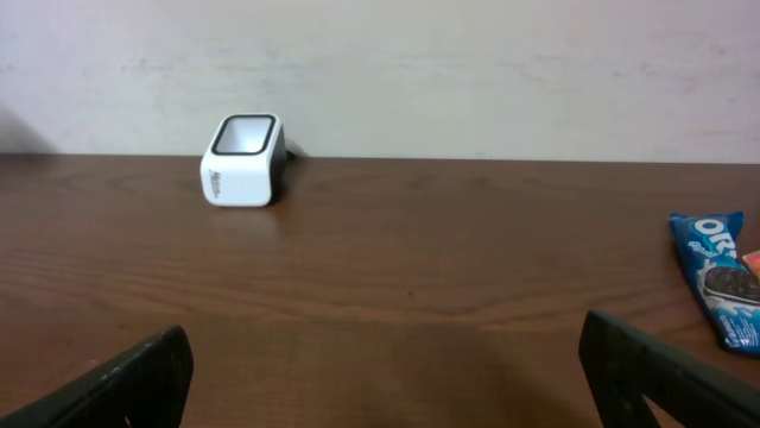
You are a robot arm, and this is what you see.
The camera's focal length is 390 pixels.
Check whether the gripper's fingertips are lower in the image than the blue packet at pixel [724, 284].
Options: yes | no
yes
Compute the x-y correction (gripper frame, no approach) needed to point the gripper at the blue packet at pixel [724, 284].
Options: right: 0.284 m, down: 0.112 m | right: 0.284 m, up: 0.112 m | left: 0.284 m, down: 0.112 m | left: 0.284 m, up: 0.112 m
right: 0.284 m, down: 0.112 m
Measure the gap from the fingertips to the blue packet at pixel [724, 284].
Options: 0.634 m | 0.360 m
0.360 m
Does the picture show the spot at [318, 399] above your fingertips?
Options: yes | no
no
